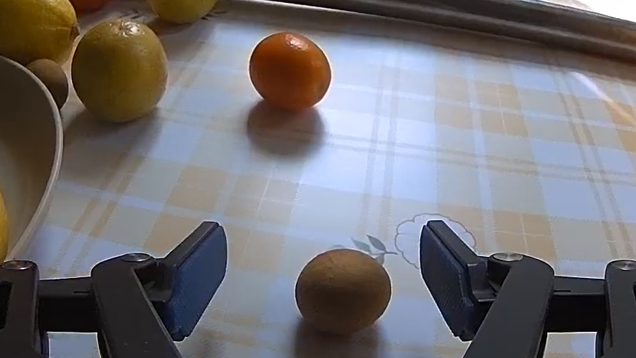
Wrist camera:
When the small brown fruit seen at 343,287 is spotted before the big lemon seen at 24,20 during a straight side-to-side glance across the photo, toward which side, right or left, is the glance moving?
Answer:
left
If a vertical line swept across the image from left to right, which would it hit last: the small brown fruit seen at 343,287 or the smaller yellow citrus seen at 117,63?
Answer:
the small brown fruit
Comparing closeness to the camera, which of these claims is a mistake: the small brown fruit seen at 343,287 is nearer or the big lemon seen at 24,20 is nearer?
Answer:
the big lemon is nearer
